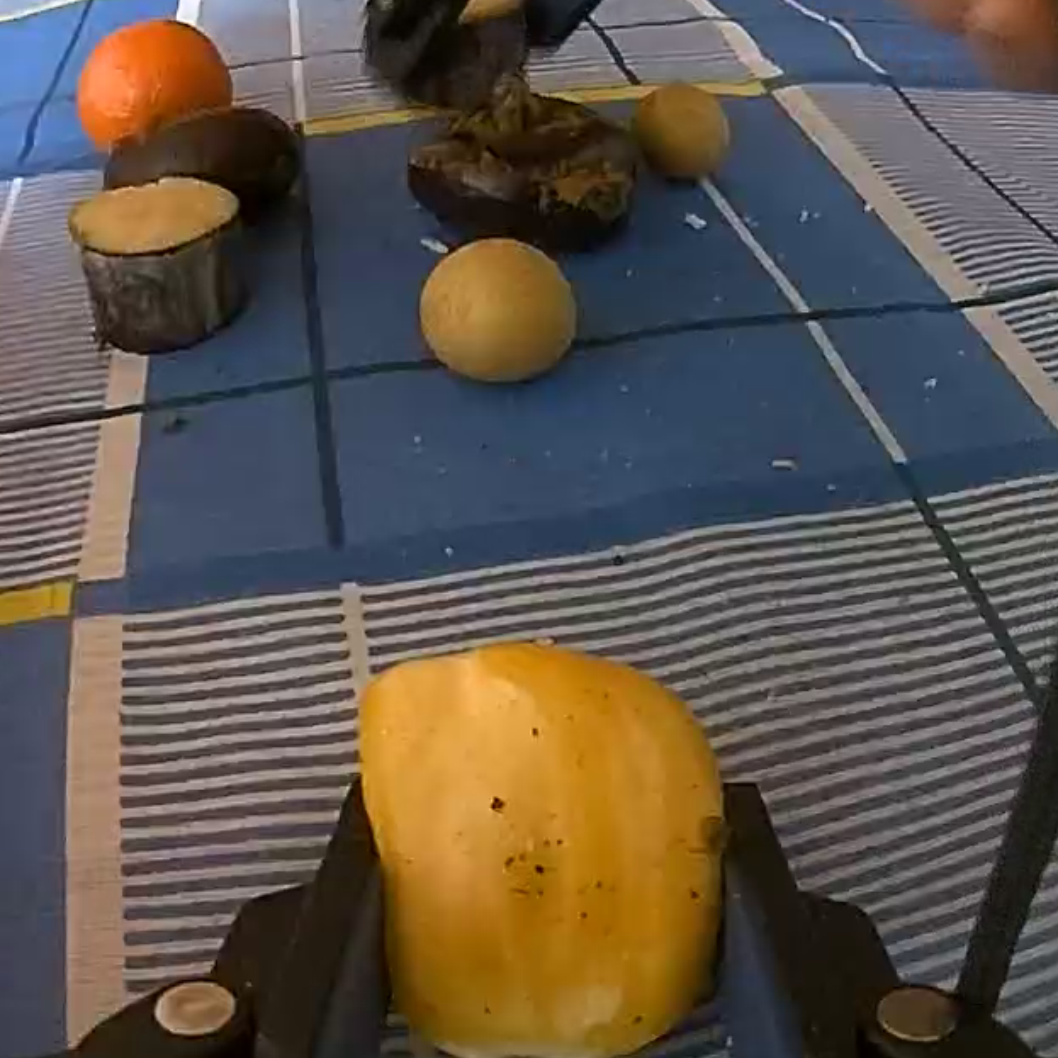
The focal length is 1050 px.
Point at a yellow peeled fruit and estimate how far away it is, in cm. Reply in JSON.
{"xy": [542, 793], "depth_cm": 9.9}
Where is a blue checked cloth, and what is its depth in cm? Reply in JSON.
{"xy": [99, 647], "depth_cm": 14.4}
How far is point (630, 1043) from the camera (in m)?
0.099
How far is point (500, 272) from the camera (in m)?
0.176
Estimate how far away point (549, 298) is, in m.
0.178
